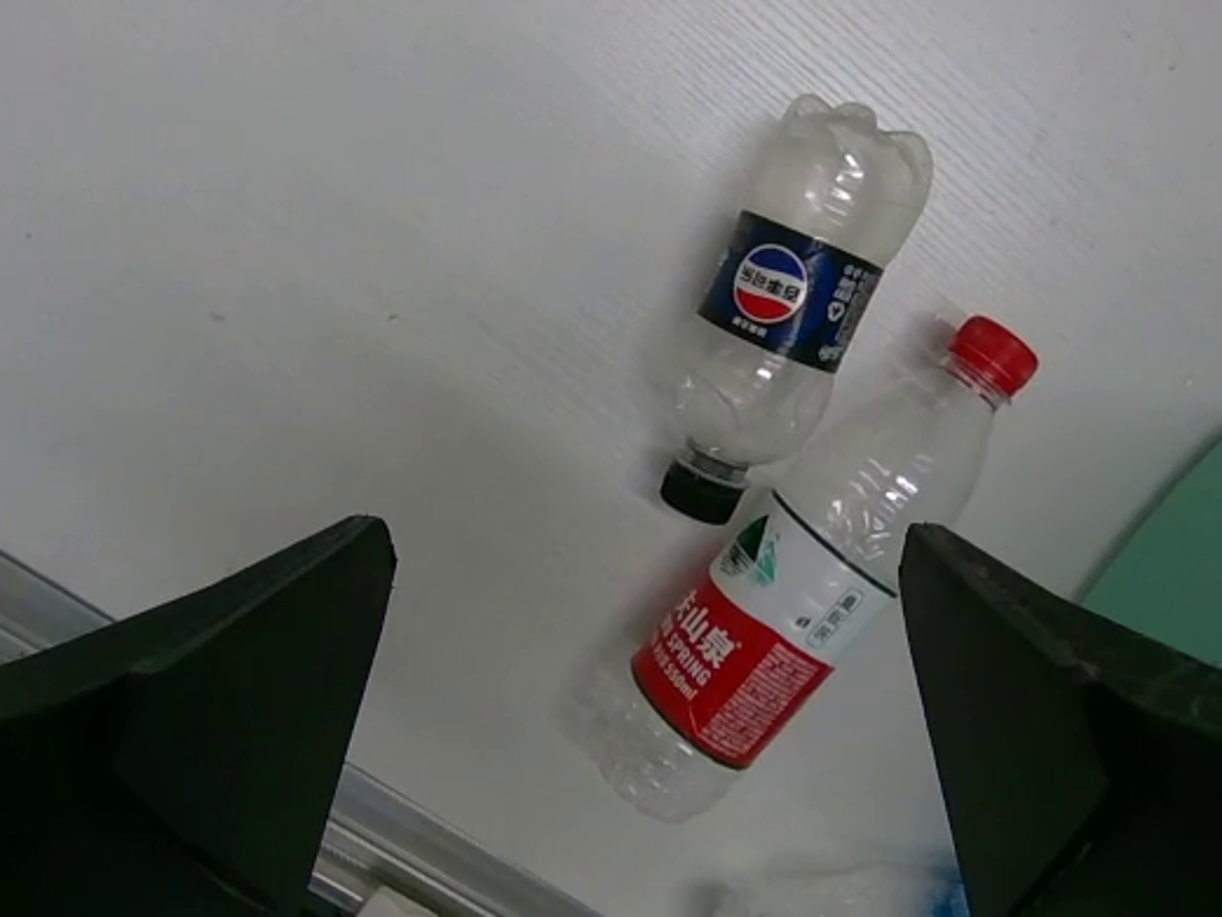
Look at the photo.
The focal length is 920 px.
### Find the distance between the blue label at (789, 291) and the camera. Give it in metres.
0.311

### What's the grasp width for the blue label at (789, 291)? Give it in metres.
0.052

